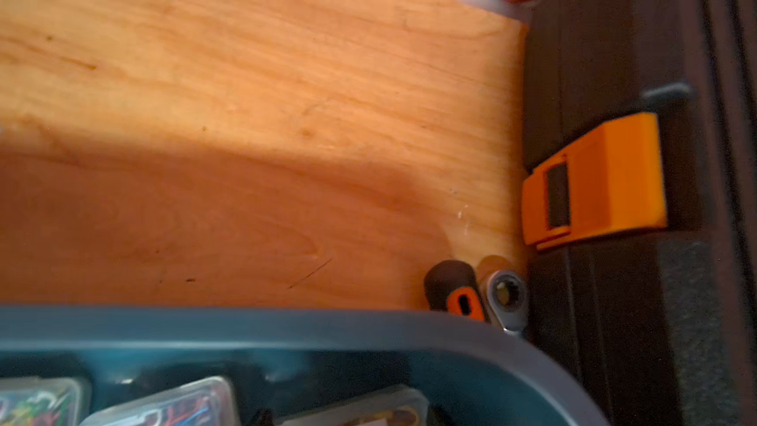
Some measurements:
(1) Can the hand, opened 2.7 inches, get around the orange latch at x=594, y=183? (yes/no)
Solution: Yes.
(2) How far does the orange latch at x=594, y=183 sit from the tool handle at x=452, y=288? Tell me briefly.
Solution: Between the tool handle at x=452, y=288 and the orange latch at x=594, y=183, the distance is 2.4 inches.
